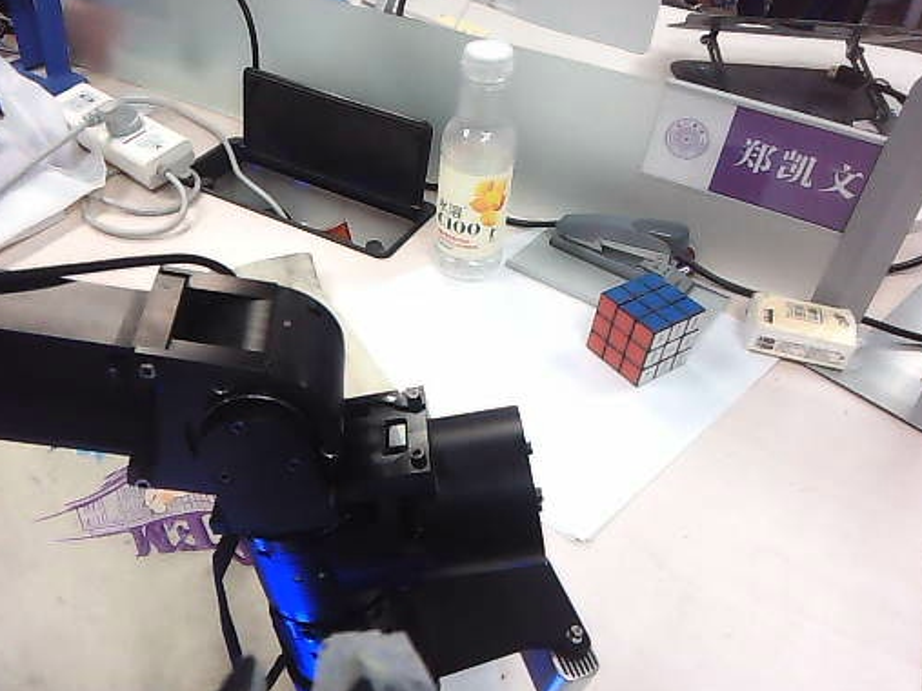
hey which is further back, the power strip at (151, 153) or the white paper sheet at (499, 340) the power strip
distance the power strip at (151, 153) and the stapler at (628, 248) 0.474m
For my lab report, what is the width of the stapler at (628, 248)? 0.054m
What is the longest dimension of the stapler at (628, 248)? 0.125m
